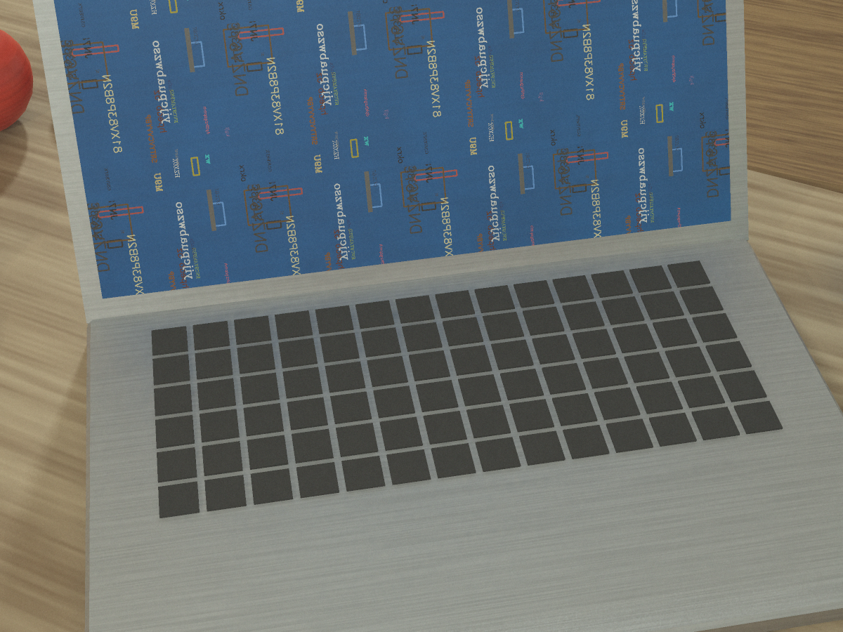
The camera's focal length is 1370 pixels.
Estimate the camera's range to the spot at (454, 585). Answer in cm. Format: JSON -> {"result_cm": 52.5}
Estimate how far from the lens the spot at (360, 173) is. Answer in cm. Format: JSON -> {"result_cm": 63.8}
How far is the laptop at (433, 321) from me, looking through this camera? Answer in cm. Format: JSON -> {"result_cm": 63.4}
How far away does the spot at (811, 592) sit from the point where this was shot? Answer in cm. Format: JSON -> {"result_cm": 52.1}
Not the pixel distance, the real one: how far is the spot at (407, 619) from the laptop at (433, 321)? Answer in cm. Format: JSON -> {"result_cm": 16.4}
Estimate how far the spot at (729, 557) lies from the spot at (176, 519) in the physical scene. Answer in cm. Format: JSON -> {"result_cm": 22.0}
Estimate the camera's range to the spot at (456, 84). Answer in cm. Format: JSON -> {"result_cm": 63.3}
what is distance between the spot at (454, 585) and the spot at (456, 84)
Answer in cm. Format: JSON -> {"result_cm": 23.6}
